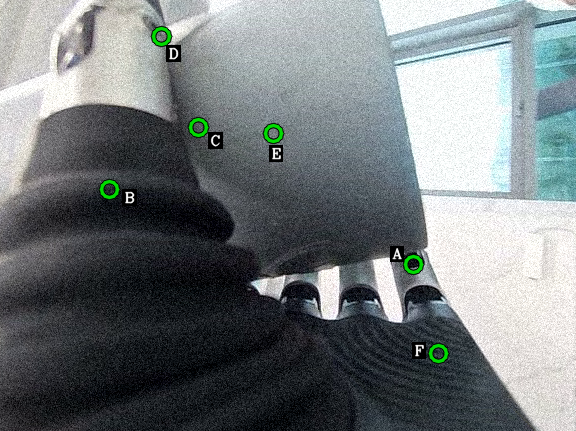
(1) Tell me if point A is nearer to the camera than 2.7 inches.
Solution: no
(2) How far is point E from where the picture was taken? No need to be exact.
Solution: around 3 inches
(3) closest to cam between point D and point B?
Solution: point B
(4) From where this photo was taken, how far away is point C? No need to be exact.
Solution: around 3 inches
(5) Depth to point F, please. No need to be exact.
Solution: around 3 inches
